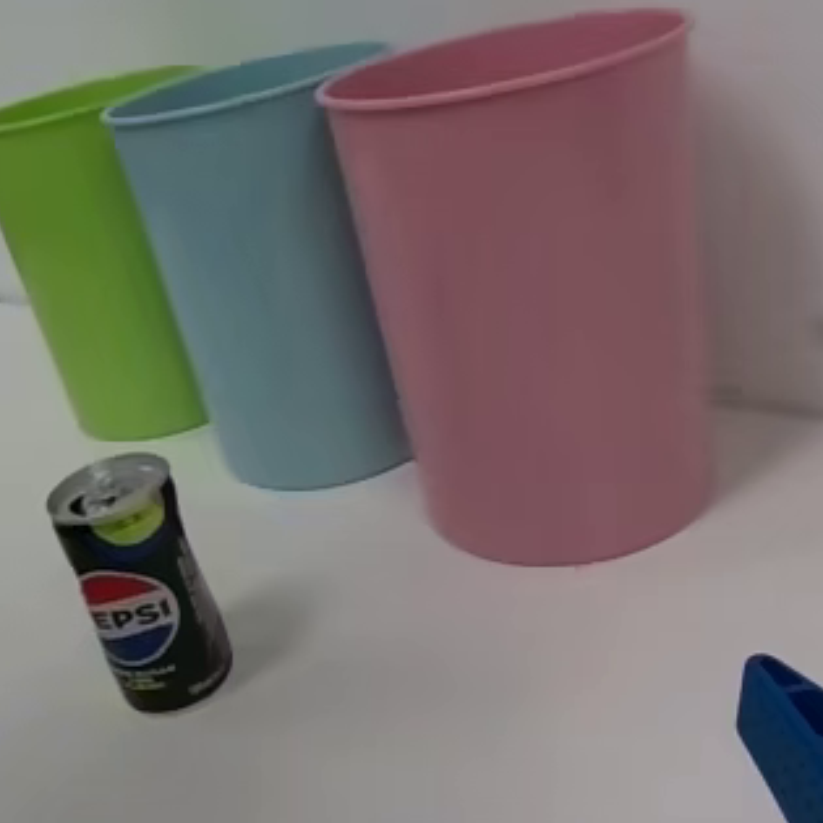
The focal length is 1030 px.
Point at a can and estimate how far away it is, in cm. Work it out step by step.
Position in the image: (131, 560)
Edges: (98, 460), (185, 707)
Size in pixels = √((185 − 98)² + (707 − 460)²) = 262 px
Real size ≈ 11.2 cm
Distance from the camera = focal length × real size ÷ size in pixels = 1030 × 11.2 ÷ 262 = 44.0 cm
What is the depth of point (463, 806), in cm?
36.6
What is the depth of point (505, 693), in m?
0.412
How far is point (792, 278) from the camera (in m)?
0.526
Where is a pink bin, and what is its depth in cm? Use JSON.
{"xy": [529, 246], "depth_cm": 40.9}
